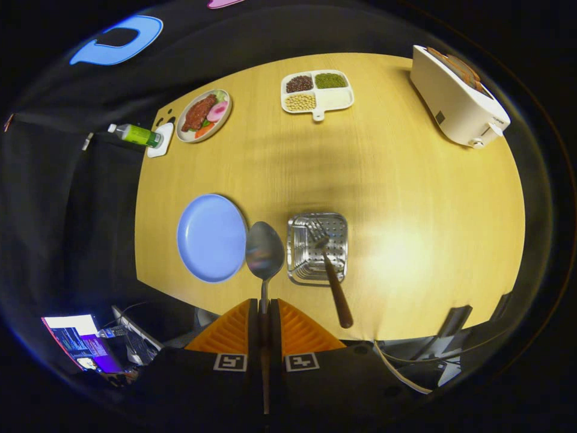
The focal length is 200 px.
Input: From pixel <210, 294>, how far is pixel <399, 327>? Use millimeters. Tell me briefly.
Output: The straight-line distance between pixel <210, 294> and pixel <399, 327> is 413 millimeters.
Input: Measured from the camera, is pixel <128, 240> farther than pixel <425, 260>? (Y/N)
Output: Y
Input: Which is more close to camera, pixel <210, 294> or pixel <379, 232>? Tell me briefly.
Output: In the depth comparison of pixel <210, 294> and pixel <379, 232>, the closer one is pixel <379, 232>.
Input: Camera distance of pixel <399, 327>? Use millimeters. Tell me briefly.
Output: The depth of pixel <399, 327> is 252 millimeters.
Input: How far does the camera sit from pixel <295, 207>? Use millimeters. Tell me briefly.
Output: Relative to the camera, pixel <295, 207> sits at a depth of 354 millimeters.
